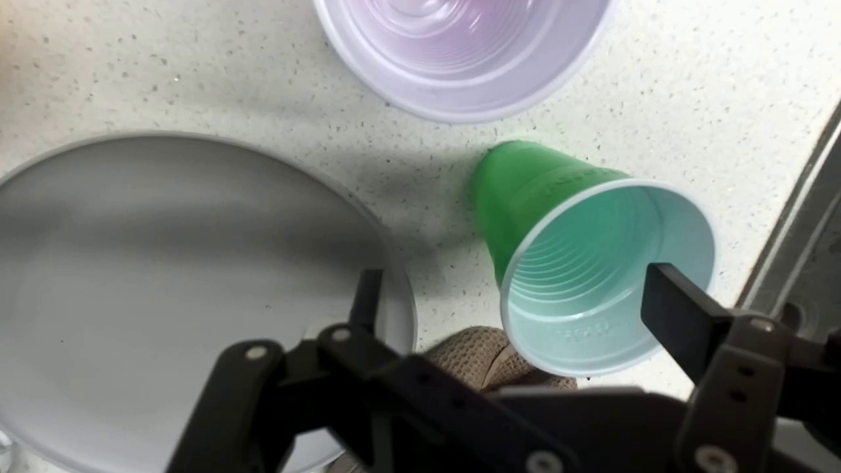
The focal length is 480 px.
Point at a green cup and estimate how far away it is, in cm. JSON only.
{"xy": [579, 222], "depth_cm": 24.7}
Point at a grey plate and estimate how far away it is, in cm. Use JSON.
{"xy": [185, 250], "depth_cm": 27.6}
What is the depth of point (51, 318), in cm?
28.1
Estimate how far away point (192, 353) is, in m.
0.307
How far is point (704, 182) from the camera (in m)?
0.314
